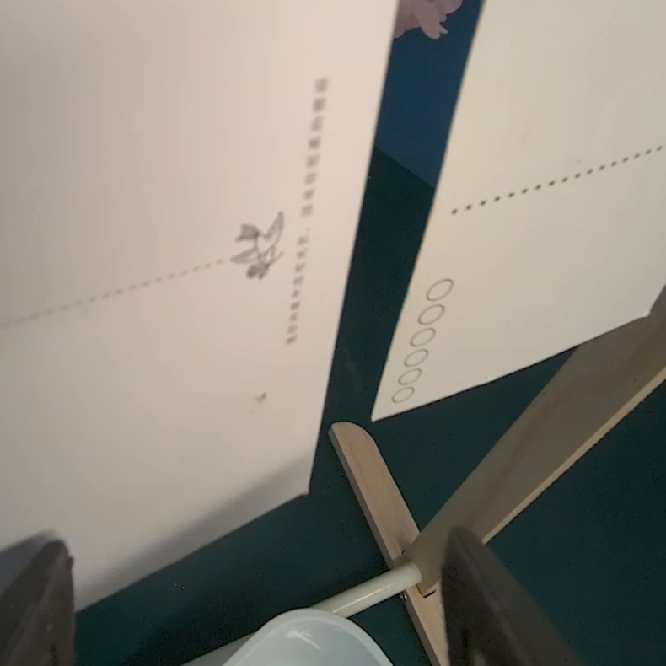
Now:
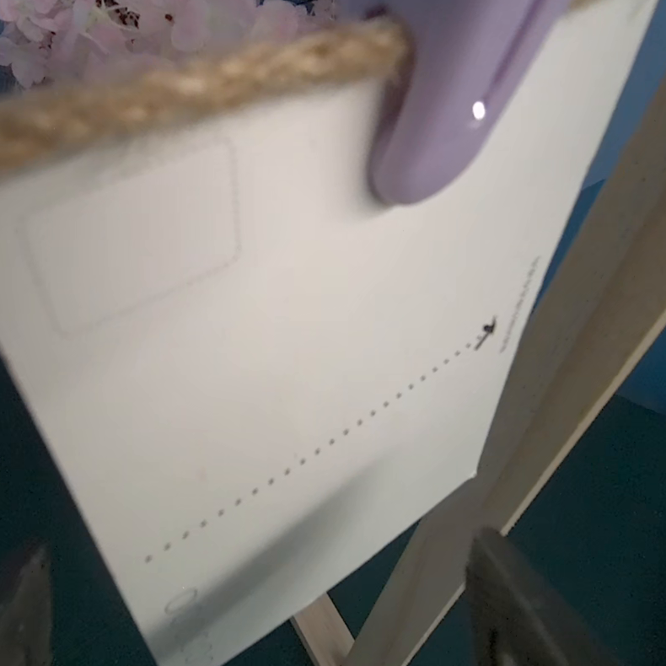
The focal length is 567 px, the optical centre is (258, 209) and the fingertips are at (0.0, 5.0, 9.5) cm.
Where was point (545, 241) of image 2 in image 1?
out of view
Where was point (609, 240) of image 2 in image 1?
out of view
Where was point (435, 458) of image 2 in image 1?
[638, 256]
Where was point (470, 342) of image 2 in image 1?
out of view
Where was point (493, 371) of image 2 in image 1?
out of view
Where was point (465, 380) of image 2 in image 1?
out of view
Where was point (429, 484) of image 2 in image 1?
[606, 294]
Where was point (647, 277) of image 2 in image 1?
out of view
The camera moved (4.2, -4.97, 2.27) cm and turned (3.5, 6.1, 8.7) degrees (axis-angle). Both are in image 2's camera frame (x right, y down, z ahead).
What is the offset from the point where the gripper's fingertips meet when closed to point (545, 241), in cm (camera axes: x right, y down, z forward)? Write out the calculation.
Same point in image 1: out of view, so can't triangulate
Estimated depth ≈ 11.1 cm
Right of the camera = (x − centre x) × depth ÷ focal length = (545 − 258) × 11.1 ÷ 567 = 5.6 cm
Down from the camera = (y − centre y) × depth ÷ focal length = (241 − 209) × 11.1 ÷ 567 = 0.6 cm
From the fingertips = (right, down, depth) − fingertips = (5.6, 0.6, 11.1) − (0.0, 5.0, 9.5) = (5.6, -4.4, 1.6) cm
Is that point where the fingertips would close? no
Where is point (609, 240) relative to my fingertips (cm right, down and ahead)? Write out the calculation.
Same point in image 1: out of view, so can't triangulate
Estimated depth ≈ 14.8 cm
Right of the camera = (x − centre x) × depth ÷ focal length = (609 − 258) × 14.8 ÷ 567 = 9.2 cm
Down from the camera = (y − centre y) × depth ÷ focal length = (240 − 209) × 14.8 ÷ 567 = 0.8 cm
From the fingertips = (right, down, depth) − fingertips = (9.2, 0.8, 14.8) − (0.0, 5.0, 9.5) = (9.2, -4.2, 5.3) cm
Is that point where the fingertips would close? no
